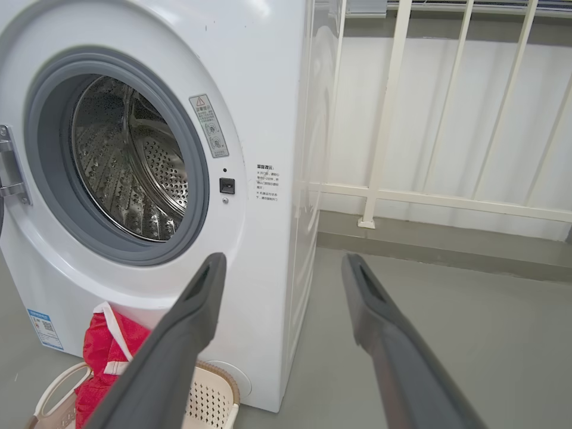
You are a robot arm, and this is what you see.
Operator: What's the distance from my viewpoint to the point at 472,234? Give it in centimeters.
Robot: About 137.1 cm.
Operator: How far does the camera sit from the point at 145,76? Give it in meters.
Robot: About 0.400 m.
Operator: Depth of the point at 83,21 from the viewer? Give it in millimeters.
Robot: About 393 mm.
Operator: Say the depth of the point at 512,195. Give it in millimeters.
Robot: About 1336 mm.
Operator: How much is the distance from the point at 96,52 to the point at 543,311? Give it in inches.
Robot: About 54.5 in.
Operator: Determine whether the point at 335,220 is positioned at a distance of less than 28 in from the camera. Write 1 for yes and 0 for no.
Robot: 0
